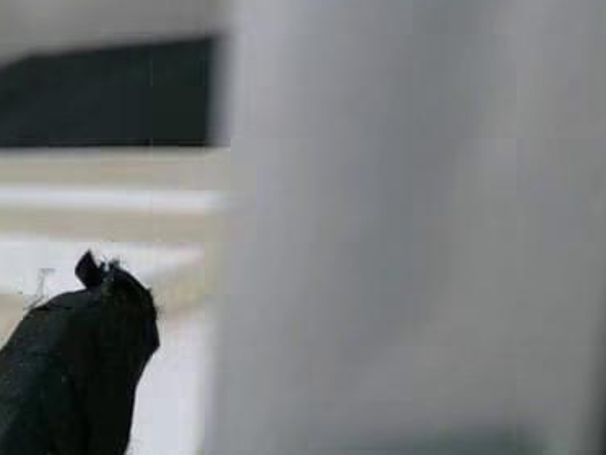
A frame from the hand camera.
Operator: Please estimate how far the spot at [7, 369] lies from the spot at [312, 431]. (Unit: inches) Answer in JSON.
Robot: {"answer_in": 1.3}
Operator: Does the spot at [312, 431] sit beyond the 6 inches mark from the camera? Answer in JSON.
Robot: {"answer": false}
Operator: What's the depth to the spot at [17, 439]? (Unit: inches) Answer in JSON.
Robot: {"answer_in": 2.5}
